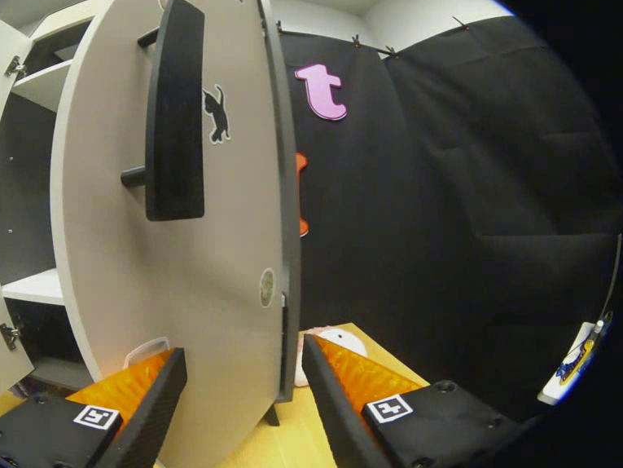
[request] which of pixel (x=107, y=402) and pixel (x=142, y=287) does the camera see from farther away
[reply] pixel (x=142, y=287)
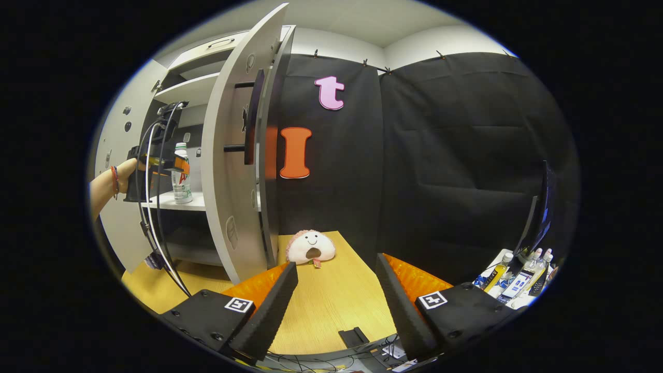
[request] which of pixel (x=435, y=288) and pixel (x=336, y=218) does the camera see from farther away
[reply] pixel (x=336, y=218)
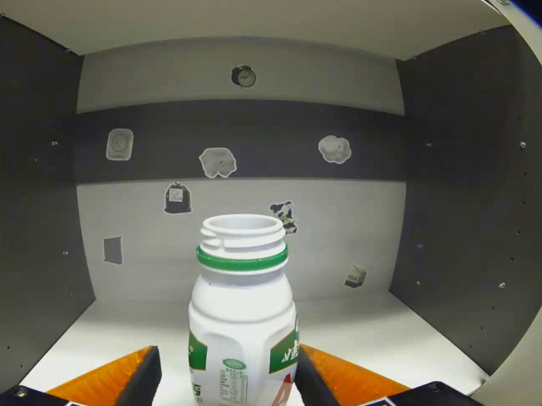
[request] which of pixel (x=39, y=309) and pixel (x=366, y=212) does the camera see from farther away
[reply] pixel (x=366, y=212)
